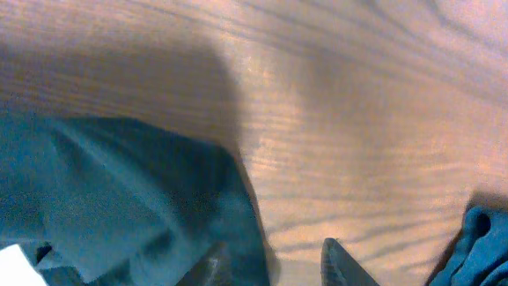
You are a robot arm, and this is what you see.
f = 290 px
The gripper's remaining advance to be level with the navy garment near (x=496, y=282) is fourteen centimetres.
The left/right displacement of the navy garment near (x=496, y=282) relative to the tool tip is twenty-two centimetres to the right.
For the arm to point straight at the navy garment near (x=496, y=282), its up/down shift in the gripper's own frame is sixteen centimetres down.
